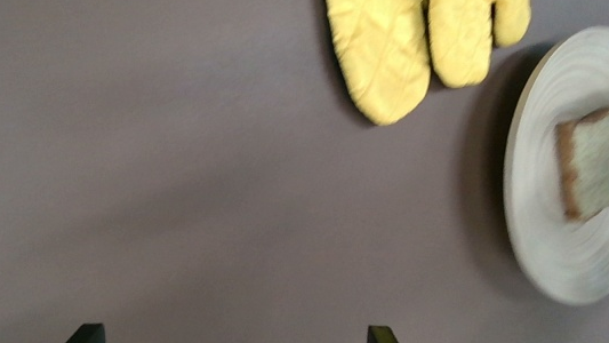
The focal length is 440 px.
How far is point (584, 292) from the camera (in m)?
0.539
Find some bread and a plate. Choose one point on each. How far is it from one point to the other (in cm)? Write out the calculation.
Bread: at (592, 142), depth ≈ 50.7 cm
Plate: at (571, 260), depth ≈ 53.2 cm
Gap across the image ≈ 14.0 cm
Depth gap = 53.2 − 50.7 = 2.5 cm
Distance = √(gap across the image² + depth gap²) = √(14.0² + 2.5²) = 14.2 cm
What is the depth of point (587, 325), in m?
0.578
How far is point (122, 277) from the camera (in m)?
0.301
